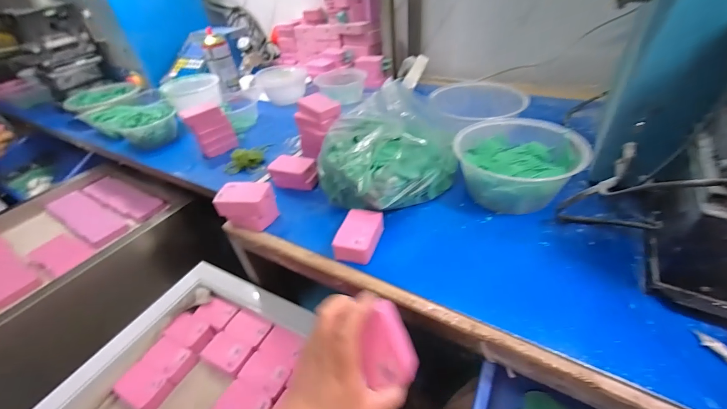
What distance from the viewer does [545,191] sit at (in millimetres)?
409

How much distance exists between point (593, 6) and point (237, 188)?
747 mm

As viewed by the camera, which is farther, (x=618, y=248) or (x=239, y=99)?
(x=239, y=99)

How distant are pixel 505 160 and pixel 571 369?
0.27 m

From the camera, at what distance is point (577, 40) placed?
675 mm

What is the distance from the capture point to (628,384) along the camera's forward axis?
0.891 feet

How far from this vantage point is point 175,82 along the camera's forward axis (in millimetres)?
814

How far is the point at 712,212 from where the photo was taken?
0.27 metres

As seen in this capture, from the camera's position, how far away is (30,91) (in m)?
1.08

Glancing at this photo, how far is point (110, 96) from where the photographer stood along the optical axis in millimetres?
886

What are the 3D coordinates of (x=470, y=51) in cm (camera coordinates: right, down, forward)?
(27.6, -39.5, 83.4)

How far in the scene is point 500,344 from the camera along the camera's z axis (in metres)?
0.31

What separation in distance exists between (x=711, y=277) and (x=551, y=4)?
0.63m

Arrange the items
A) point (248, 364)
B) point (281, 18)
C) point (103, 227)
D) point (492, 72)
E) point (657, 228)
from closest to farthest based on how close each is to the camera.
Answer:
point (657, 228) < point (248, 364) < point (103, 227) < point (492, 72) < point (281, 18)

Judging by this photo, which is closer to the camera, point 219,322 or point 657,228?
point 657,228

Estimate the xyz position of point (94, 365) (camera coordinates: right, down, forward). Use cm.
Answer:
(-40.8, 24.5, 49.1)

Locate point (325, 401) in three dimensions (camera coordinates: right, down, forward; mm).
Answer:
(-32, 168, 276)

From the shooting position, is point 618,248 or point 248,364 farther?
point 248,364

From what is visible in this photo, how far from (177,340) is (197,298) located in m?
0.07

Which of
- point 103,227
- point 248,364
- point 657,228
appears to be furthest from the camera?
point 103,227

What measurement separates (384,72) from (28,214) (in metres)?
0.95

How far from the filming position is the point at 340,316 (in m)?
0.29

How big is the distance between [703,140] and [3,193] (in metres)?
1.46
